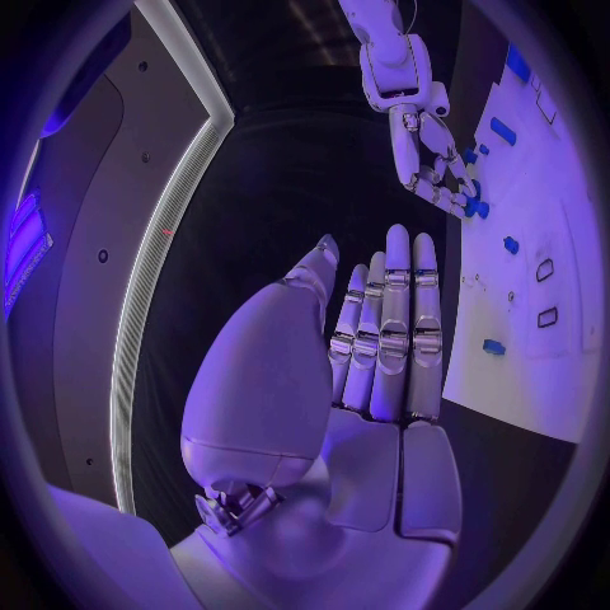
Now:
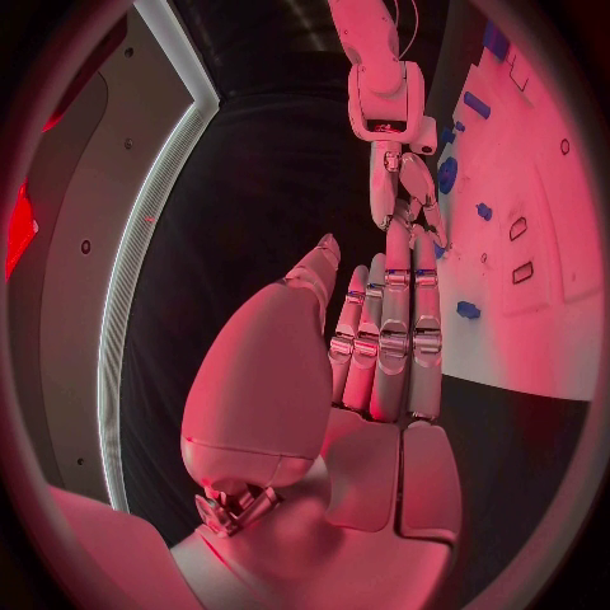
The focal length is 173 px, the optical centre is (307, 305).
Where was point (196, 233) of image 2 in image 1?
[212, 247]
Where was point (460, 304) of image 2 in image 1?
[487, 341]
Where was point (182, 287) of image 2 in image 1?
[198, 301]
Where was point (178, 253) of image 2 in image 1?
[194, 267]
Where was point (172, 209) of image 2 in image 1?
[188, 222]
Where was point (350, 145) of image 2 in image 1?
[367, 161]
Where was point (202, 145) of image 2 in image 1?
[218, 159]
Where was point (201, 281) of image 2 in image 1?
[217, 297]
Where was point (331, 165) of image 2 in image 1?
[348, 182]
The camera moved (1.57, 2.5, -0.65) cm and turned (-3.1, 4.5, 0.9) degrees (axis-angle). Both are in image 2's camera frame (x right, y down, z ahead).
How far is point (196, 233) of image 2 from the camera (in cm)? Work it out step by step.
Same point in image 1: (212, 247)
Lens distortion: too large to triangulate
Depth ≈ 75.6 cm
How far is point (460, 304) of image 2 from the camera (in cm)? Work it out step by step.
Same point in image 1: (487, 341)
Lens distortion: too large to triangulate
Depth ≈ 15.0 cm
